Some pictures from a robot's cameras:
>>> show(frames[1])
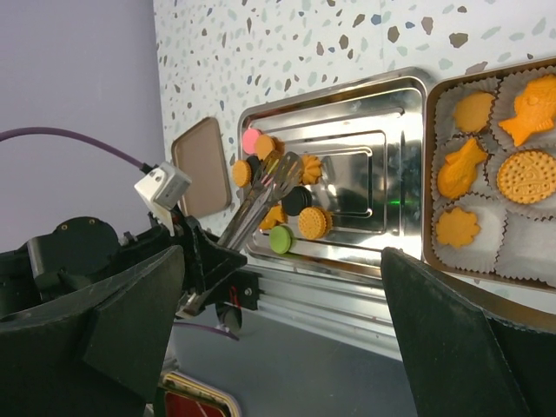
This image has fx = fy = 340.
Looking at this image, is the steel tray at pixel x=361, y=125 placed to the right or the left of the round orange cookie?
left
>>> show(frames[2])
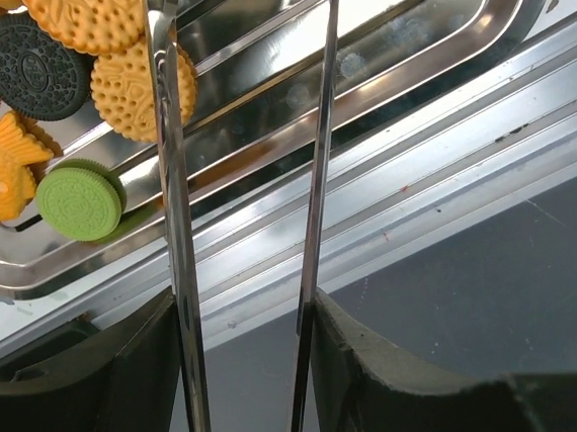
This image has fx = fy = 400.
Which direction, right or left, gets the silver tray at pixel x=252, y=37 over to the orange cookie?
left
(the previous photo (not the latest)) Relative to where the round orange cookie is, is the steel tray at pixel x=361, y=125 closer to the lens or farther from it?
farther
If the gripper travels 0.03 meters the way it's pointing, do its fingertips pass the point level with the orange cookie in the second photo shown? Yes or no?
no
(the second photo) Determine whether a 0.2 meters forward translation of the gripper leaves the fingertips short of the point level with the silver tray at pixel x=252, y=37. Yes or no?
no
